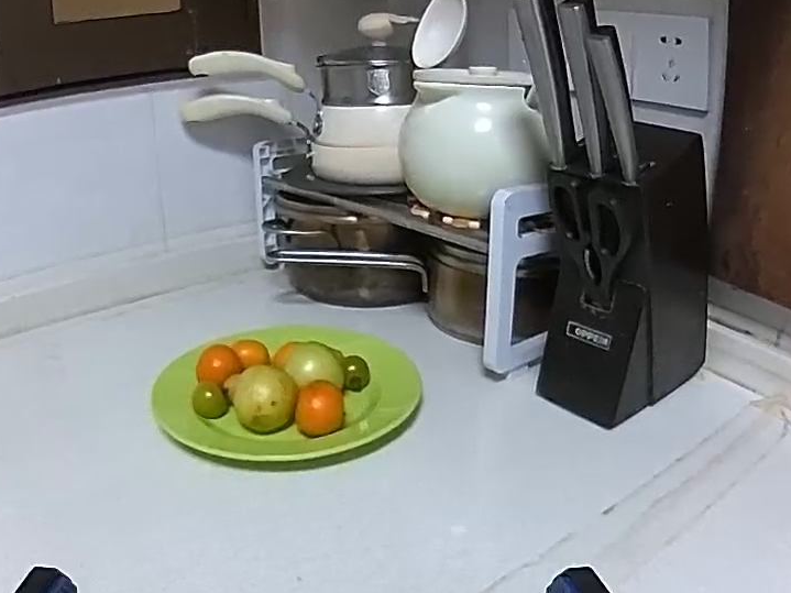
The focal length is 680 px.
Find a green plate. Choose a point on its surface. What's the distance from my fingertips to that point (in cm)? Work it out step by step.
Where the fingertips would meet: at (316, 569), depth ≈ 12.9 cm
Green plate: at (389, 397), depth ≈ 53.7 cm
Ahead = object depth − fingertip depth = 53.7 − 12.9 = 40.8 cm
Right of the fingertips ≈ 6.1 cm
Down from the fingertips ≈ -2.4 cm
Straight-line distance = √(ahead² + right² + down²) = √(40.8² + 6.1² + (-2.4)²) = 41.3 cm
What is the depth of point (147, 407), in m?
0.57
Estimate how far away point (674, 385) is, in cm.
54.1
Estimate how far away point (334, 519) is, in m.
0.43
